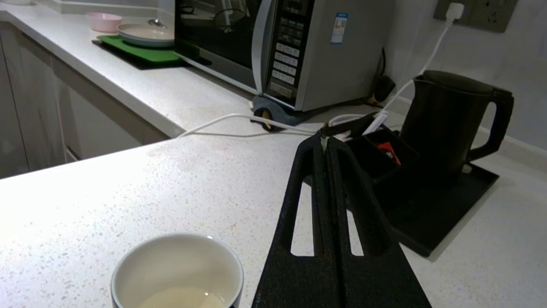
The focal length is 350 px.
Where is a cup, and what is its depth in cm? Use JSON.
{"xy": [177, 278], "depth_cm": 30.1}
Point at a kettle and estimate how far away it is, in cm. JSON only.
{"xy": [451, 101], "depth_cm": 57.4}
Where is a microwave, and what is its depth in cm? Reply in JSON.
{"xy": [279, 33], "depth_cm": 73.3}
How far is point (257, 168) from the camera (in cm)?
59.1
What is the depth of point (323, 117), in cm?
84.1
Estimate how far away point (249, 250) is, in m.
0.423
